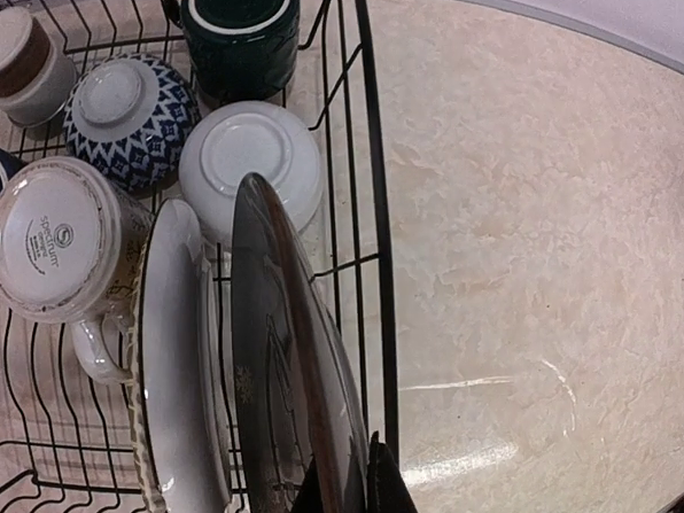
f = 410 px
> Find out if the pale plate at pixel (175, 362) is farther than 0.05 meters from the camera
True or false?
True.
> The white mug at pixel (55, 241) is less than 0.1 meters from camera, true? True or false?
False.
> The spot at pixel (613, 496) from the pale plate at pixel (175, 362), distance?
0.540 meters.
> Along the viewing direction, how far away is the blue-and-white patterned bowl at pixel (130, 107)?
0.236 meters.
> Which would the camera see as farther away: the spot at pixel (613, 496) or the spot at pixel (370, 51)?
The spot at pixel (613, 496).
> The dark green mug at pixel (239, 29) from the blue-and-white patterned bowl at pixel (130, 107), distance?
0.090 meters.
